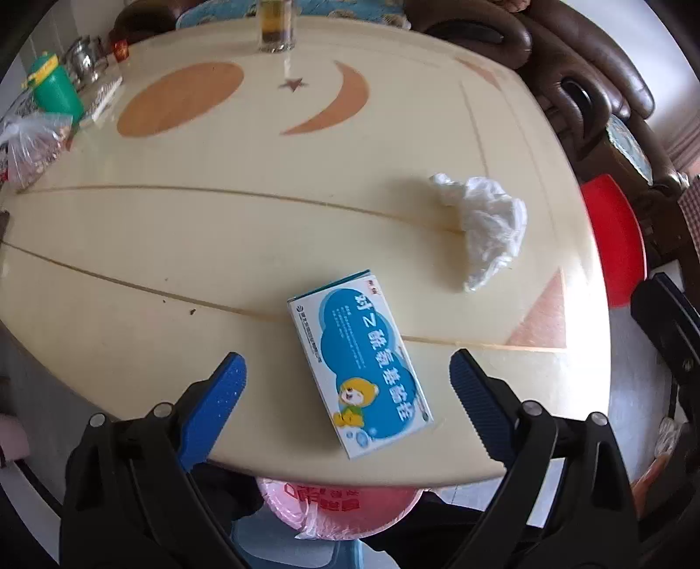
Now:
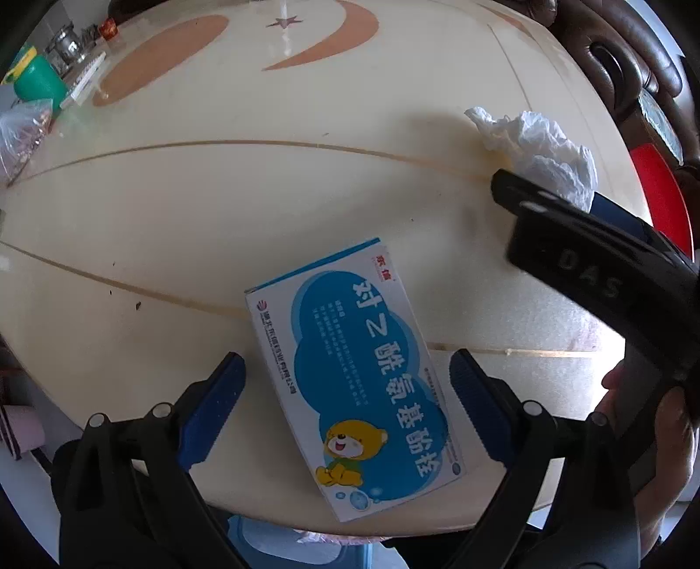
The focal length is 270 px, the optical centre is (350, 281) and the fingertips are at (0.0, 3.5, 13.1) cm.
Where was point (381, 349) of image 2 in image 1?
[372, 334]
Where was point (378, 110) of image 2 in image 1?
[367, 176]
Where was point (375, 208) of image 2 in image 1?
[366, 250]
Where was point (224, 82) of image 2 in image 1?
[248, 141]
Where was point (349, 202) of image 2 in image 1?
[349, 246]
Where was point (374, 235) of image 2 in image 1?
[366, 267]
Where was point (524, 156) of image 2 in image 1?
[467, 211]
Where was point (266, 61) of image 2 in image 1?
[281, 126]
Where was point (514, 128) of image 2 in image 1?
[462, 191]
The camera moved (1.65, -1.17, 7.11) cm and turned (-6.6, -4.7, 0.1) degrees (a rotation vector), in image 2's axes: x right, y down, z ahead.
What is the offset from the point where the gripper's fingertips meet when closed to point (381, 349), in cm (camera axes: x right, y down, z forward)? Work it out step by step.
Same point in image 1: (372, 334)
Lens distortion: small
Without the rotation = (372, 334) rotated by (6.6, 4.7, -0.1) degrees = (394, 303)
Shift in y = 303 − 349 = -46 px
Pixels from centre = 303 − 281 = 22 px
Depth = (focal length × move down − pixels from centre × move ahead) / shift = (270 × (-1.17) − 22 × 7.11) / (-46) = (-315.9 − 156.42) / (-46) = -472.32 / (-46) = 10.3 cm
Right of the camera = (x − centre x) × depth / focal length = (381 − 350) × 10.3 / 270 = 1.2 cm
Down from the camera = (y − centre y) × depth / focal length = (349 − 281) × 10.3 / 270 = 2.6 cm
Offset = (right, down, depth) − fingertips = (1.2, 2.6, 10.3) − (0.0, 3.5, 13.1) = (1.2, -0.9, -2.8) cm
Would the fingertips close on that exact spot? maybe
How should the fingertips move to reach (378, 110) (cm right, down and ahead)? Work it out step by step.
Same point in image 1: (367, 176)
Lens distortion: too large to triangulate
Estimated depth ≈ 14.9 cm
Right of the camera ≈ 1.8 cm
Down from the camera ≈ -11.1 cm
Offset = (right, down, depth) − fingertips = (1.8, -11.1, 14.9) − (0.0, 3.5, 13.1) = (1.8, -14.6, 1.8) cm
Would the fingertips close on that exact spot? no
